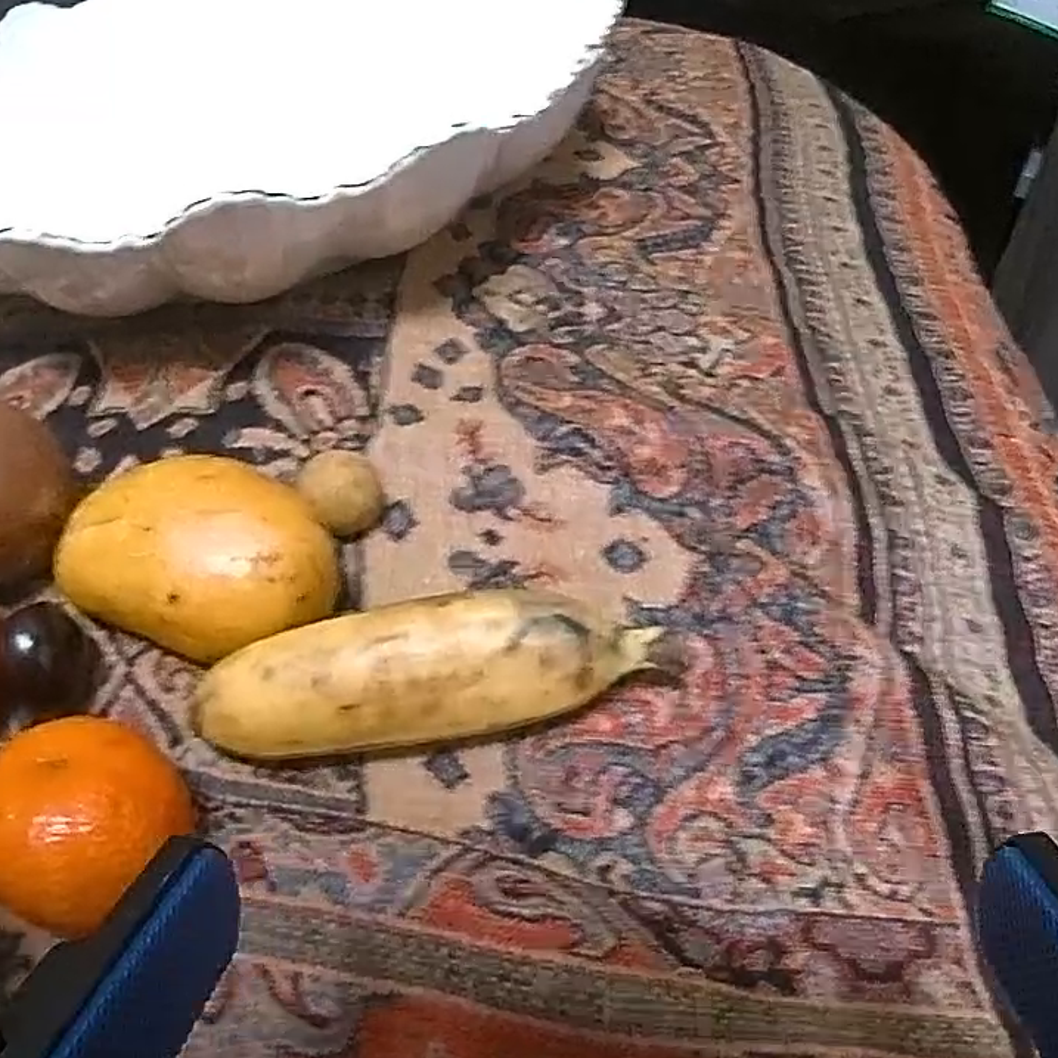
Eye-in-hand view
Q1. How much is the width of the banana?
A1. Around 3.0 cm, I'd say.

Q2. What is the true length of the banana, not its size in pixels?
A2. Around 10.2 cm, longest side.

Q3. how far is the white scalloped bowl at <253, 115> from the orange at <73, 809> in real life
A3. Around 31.5 cm, point to point.

Q4. What's the range from the camera to the banana?
A4. Looks like 18.0 cm.

